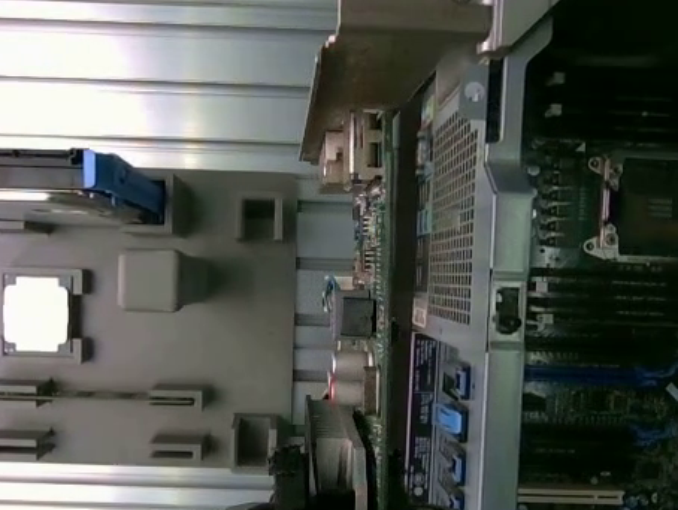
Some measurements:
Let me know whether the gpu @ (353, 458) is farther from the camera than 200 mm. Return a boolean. false
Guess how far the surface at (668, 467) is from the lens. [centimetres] It's roughly 41.1 cm from the lens.
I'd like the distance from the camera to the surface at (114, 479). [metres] 0.401 m from the camera.
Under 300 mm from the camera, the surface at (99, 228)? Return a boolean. false
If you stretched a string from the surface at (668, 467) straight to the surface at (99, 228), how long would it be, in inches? The distance is about 16.9 in.
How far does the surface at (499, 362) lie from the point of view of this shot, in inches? Around 9.9 in.
